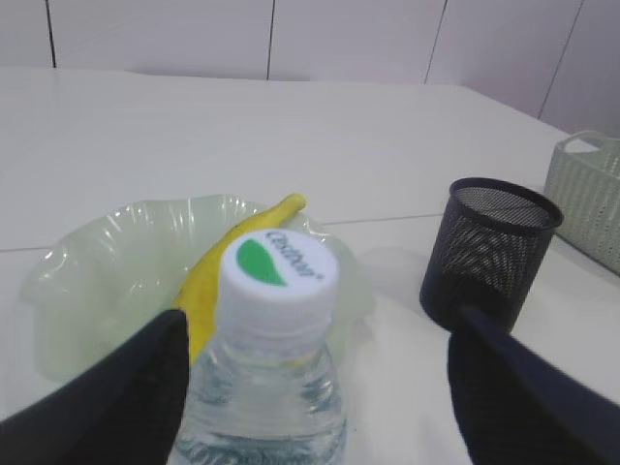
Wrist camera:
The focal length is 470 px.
(1) I need to know which of the bottle @ (263, 404) and the banana @ (197, 299) is closer to the gripper fingertips.
Solution: The bottle
